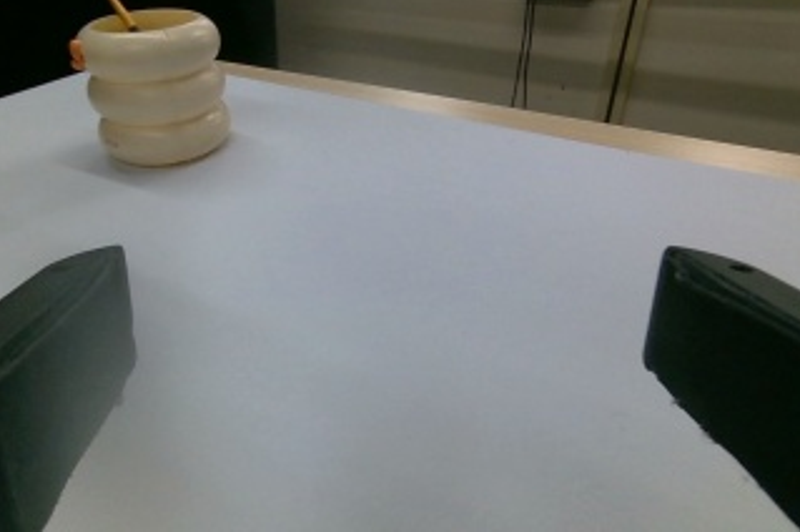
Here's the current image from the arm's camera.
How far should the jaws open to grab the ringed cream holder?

Roughly 9.9 centimeters

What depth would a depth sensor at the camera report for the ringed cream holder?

Roughly 37.7 centimeters

